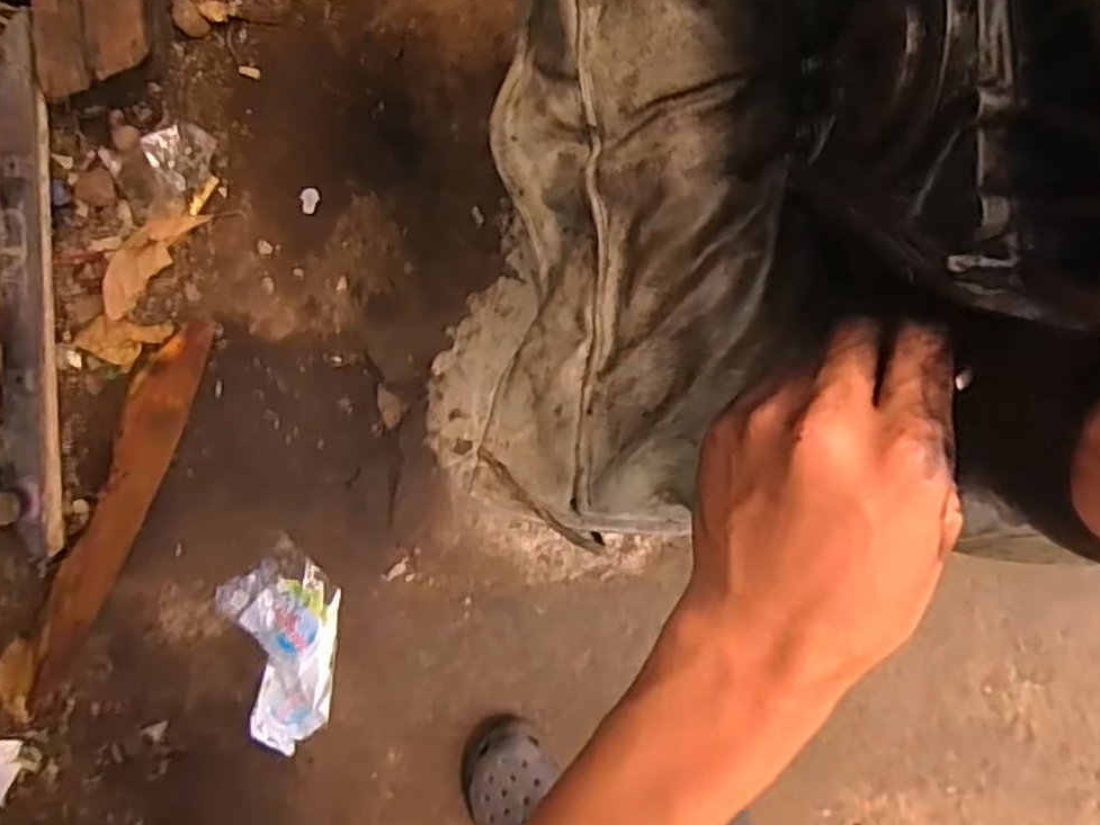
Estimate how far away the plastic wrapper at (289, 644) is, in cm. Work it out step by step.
Edges: (266, 555), (314, 735)
Real size ≈ 20.1 cm
Size in the image = sqrt((314 - 266)^2 + (735 - 555)^2) = 186 px
Focal length ≈ 800 px
Distance = focal length * real size / size in the image = 800 * 20.1 / 186 = 86.5 cm
